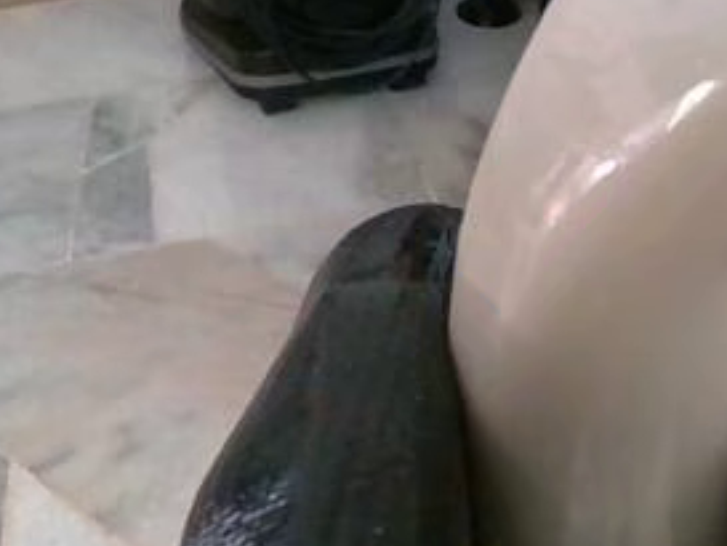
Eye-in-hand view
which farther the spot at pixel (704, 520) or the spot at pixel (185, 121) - The spot at pixel (185, 121).
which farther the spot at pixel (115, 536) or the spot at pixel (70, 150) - The spot at pixel (70, 150).
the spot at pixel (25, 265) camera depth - 1.145 m.
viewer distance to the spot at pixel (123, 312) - 1.089 m.
